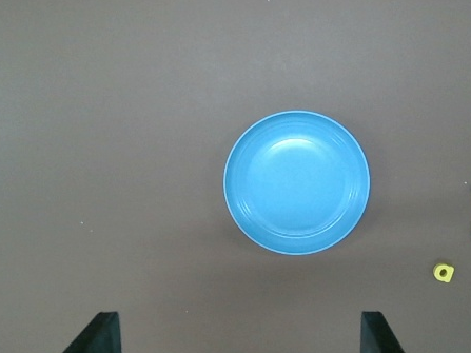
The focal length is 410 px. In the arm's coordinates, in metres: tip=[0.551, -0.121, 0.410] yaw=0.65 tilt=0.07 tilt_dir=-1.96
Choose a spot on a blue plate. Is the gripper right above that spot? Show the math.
Blue plate: at (297, 182)
Where the gripper would land: (278, 175)
Gap right in the picture ≈ 0.027 m
Gap up in the picture ≈ -0.011 m
Picture right, in the arm's axes = (cos(yaw), sin(yaw)) = (cos(0.65), sin(0.65)) = (0.796, 0.605)
Picture up, in the arm's axes = (-sin(yaw), cos(yaw)) = (-0.605, 0.796)
Move = gap right · picture right + gap up · picture up = 0.027 · (0.796, 0.605) + (-0.011) · (-0.605, 0.796) = (0.028, 0.008) m
Goal = tip + move = (0.551, -0.121) + (0.028, 0.008) = (0.579, -0.113) m
Distance to move = √(0.028² + 0.008²) = 0.029 m
Lined up (within 0.02 m)? 0.029 ≥ 0.02, so no
